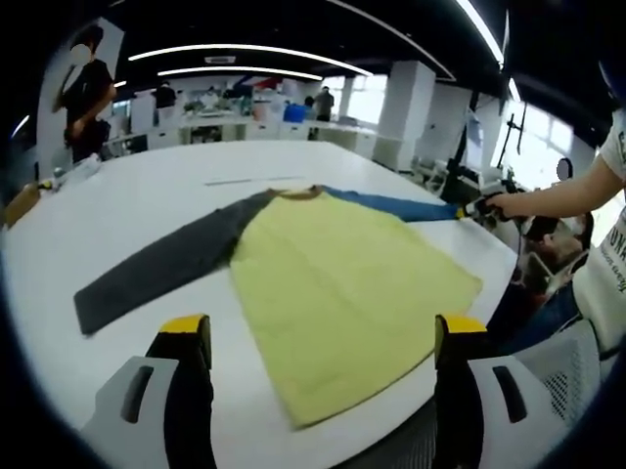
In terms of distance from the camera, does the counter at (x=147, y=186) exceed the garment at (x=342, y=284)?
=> Yes
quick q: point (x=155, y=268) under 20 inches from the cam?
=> Yes
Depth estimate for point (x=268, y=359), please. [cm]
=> 16.6 centimetres
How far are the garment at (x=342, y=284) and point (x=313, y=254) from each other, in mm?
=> 69 millimetres
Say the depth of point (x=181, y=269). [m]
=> 0.233 metres
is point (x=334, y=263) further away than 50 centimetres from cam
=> No
